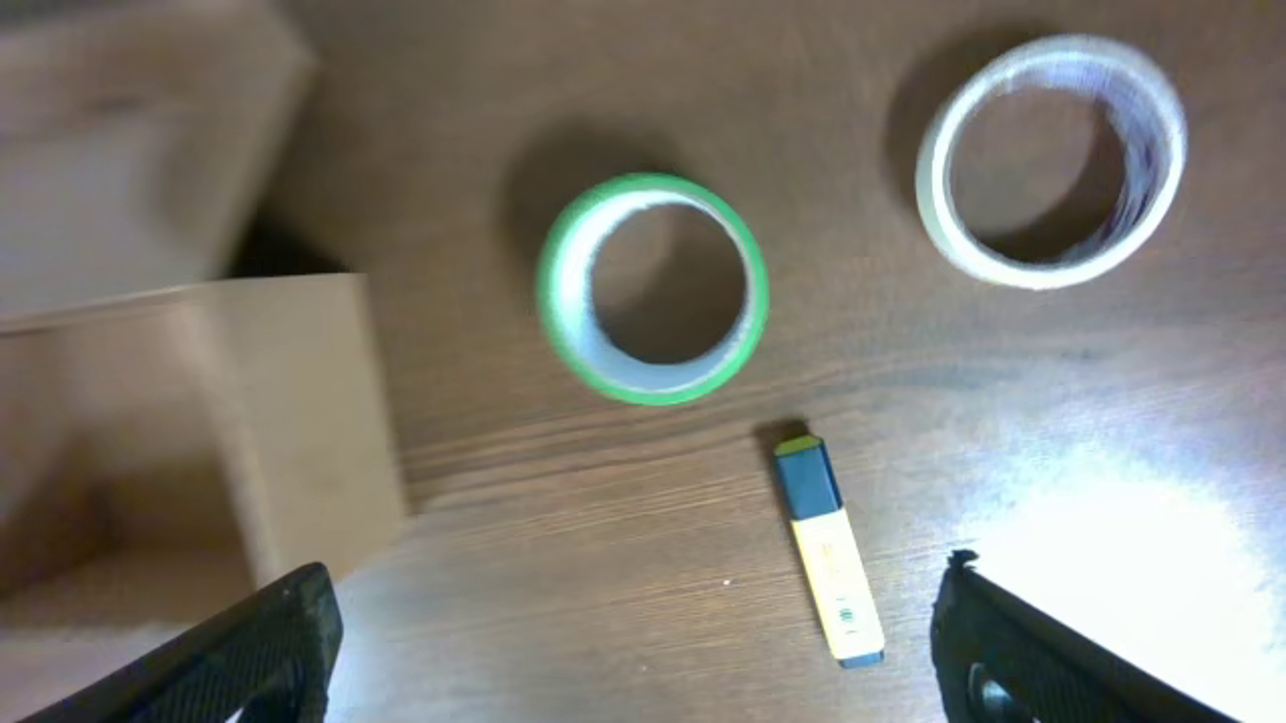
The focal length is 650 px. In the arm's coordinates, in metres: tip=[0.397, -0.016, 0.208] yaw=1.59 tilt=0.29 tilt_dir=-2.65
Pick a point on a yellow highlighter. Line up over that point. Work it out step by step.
Yellow highlighter: pixel (818, 519)
Going straight down, the gripper lands at: (696, 374)
Error right in the image ~ 0.057 m
Error up in the image ~ -0.072 m
Image right, in the arm's axes = (cos(yaw), sin(yaw)) = (cos(1.59), sin(1.59)) = (-0.019, 1.000)
Image up, in the arm's axes = (-sin(yaw), cos(yaw)) = (-1.000, -0.019)
Move = error right * image right + error up * image up = 0.057 * (-0.019, 1.000) + (-0.072) * (-1.000, -0.019) = (0.071, 0.058) m
Target = tip + move = (0.397, -0.016) + (0.071, 0.058) = (0.468, 0.042) m
Distance to move = sqrt(0.071**2 + 0.058**2) = 0.092 m
Lined up before moving (within 0.02 m)? 0.092 >= 0.02, so no
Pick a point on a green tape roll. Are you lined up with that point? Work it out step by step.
Green tape roll: pixel (631, 380)
Going straight down, the gripper lands at: (696, 374)
Error right in the image ~ -0.027 m
Error up in the image ~ -0.005 m
Image right, in the arm's axes = (cos(yaw), sin(yaw)) = (cos(1.59), sin(1.59)) = (-0.019, 1.000)
Image up, in the arm's axes = (-sin(yaw), cos(yaw)) = (-1.000, -0.019)
Move = error right * image right + error up * image up = -0.027 * (-0.019, 1.000) + (-0.005) * (-1.000, -0.019) = (0.006, -0.027) m
Target = tip + move = (0.397, -0.016) + (0.006, -0.027) = (0.403, -0.043) m
Distance to move = sqrt(0.006**2 + (-0.027)**2) = 0.028 m
Lined up (within 0.02 m)? 0.028 >= 0.02, so no
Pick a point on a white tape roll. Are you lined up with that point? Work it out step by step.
White tape roll: pixel (1088, 67)
Going straight down, the gripper lands at: (696, 374)
Error right in the image ~ 0.147 m
Error up in the image ~ 0.120 m
Image right, in the arm's axes = (cos(yaw), sin(yaw)) = (cos(1.59), sin(1.59)) = (-0.019, 1.000)
Image up, in the arm's axes = (-sin(yaw), cos(yaw)) = (-1.000, -0.019)
Move = error right * image right + error up * image up = 0.147 * (-0.019, 1.000) + 0.120 * (-1.000, -0.019) = (-0.123, 0.145) m
Target = tip + move = (0.397, -0.016) + (-0.123, 0.145) = (0.274, 0.129) m
Distance to move = sqrt((-0.123)**2 + 0.145**2) = 0.190 m
Lined up (within 0.02 m)? 0.190 >= 0.02, so no
